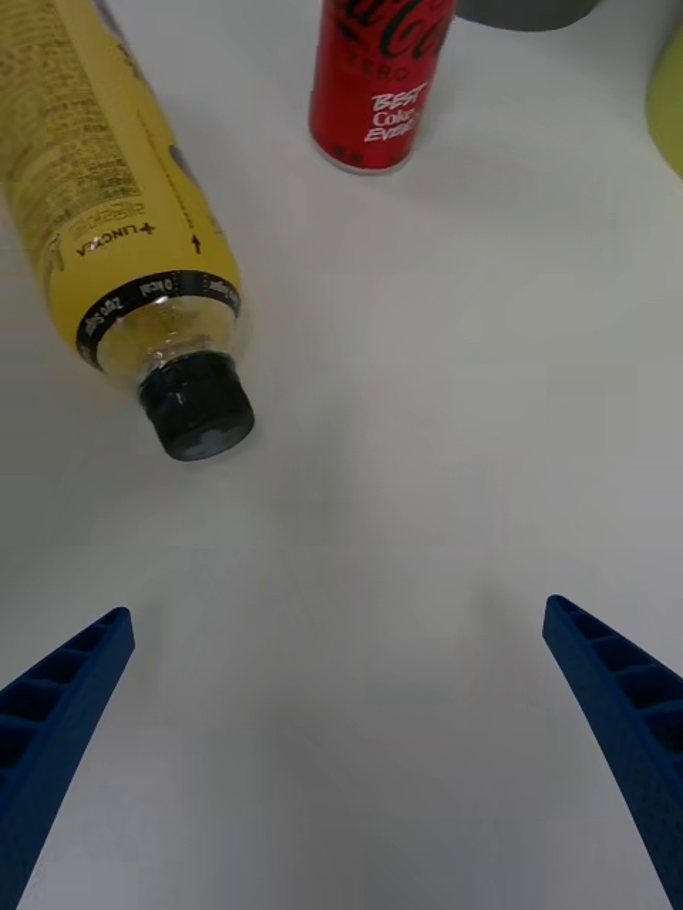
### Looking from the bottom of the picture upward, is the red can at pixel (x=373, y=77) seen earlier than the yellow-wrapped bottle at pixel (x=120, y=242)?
No.

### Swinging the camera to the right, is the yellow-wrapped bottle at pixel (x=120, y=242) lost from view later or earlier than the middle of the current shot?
Earlier.

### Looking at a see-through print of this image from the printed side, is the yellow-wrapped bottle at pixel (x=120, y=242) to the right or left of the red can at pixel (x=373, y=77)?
Left.

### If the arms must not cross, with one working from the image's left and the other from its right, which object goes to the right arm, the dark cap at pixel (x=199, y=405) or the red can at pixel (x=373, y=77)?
The red can.

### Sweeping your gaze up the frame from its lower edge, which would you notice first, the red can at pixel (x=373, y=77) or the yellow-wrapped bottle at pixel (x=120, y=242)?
The yellow-wrapped bottle.

